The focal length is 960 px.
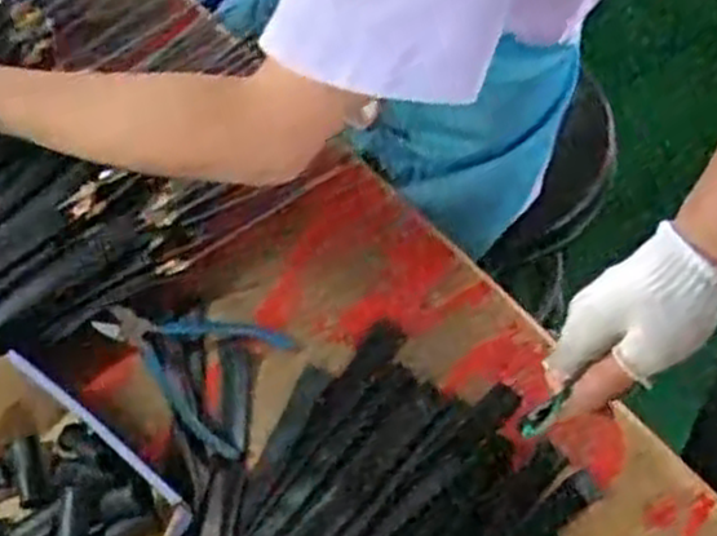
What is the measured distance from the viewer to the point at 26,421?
2.390ft

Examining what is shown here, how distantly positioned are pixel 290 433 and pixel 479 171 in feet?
0.913

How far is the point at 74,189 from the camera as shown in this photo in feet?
2.401

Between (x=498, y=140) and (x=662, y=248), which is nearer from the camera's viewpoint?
(x=662, y=248)

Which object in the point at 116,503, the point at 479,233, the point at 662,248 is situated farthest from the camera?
the point at 479,233

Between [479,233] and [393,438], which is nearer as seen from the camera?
[393,438]

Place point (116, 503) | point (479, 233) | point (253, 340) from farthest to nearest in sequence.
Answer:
point (479, 233) > point (253, 340) > point (116, 503)

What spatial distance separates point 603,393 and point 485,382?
6.19 inches

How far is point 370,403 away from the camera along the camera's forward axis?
29.19 inches

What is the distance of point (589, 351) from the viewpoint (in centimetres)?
60.8

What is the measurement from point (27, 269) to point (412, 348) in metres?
0.304

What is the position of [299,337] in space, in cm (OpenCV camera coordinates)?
(-4.7, 5.6, 76.6)

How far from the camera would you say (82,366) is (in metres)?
0.726

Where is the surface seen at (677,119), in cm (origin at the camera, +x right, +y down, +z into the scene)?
(55.9, -26.0, 171.7)

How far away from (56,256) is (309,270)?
0.654ft

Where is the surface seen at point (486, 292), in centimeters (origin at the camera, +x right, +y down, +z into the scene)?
(10.3, 2.0, 78.3)

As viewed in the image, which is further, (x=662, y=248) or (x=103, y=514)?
(x=103, y=514)

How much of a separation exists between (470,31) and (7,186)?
0.395m

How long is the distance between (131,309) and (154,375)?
55mm

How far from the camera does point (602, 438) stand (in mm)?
735

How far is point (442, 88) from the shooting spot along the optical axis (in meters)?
0.605

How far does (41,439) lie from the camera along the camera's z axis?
0.734 meters

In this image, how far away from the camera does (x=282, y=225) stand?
79.1cm
